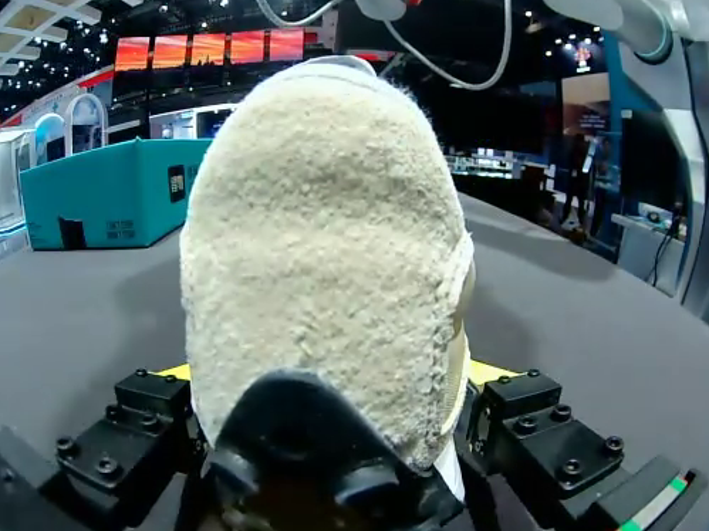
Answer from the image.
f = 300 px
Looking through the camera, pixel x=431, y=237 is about 6.0 centimeters away.
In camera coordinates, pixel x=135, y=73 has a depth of 351.3 centimeters.
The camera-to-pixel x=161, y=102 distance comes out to 390.9 centimeters.
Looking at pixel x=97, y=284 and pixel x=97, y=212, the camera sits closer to pixel x=97, y=284.
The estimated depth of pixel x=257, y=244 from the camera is 5.7 centimeters.
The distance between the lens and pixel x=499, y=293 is 23.2 centimeters.
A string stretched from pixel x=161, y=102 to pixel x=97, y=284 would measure 562.1 centimeters.
